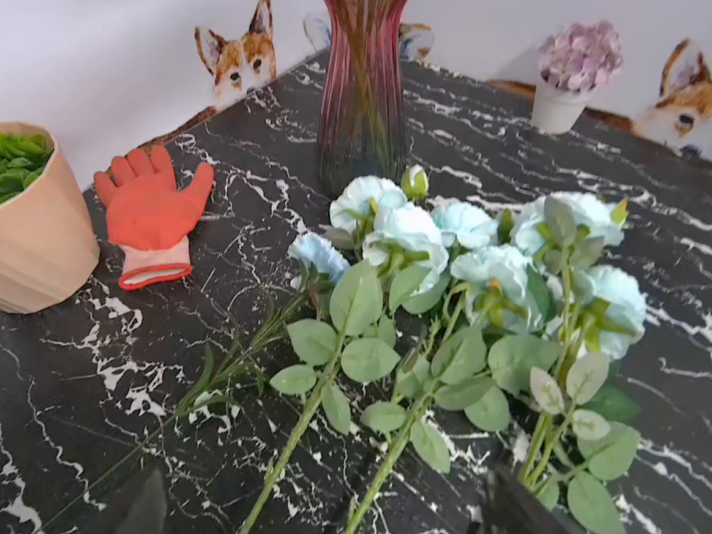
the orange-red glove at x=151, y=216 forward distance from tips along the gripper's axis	33.7 cm
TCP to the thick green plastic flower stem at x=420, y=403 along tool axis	14.4 cm
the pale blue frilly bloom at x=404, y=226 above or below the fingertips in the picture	Above
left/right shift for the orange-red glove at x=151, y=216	Left: 18.0 cm
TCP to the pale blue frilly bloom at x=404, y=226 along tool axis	24.4 cm
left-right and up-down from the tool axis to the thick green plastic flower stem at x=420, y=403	Right: 6.5 cm, down: 12.1 cm
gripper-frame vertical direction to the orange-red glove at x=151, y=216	Down
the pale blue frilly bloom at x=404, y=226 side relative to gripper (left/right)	Right
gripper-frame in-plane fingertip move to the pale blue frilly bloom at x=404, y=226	Right: 6.4 cm, down: 4.3 cm
